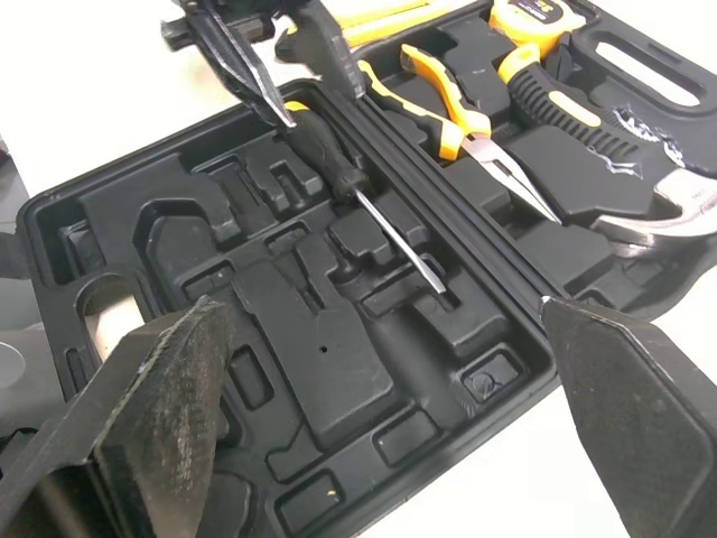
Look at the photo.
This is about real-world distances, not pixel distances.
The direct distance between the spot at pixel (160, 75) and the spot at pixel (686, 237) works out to 36.6 cm.
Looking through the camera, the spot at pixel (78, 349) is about 19.5 cm away.
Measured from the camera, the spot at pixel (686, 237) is 21.4 cm away.
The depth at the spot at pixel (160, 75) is 33.9 cm.
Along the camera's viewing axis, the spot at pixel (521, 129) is 27.1 cm out.
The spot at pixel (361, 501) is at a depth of 16.6 cm.
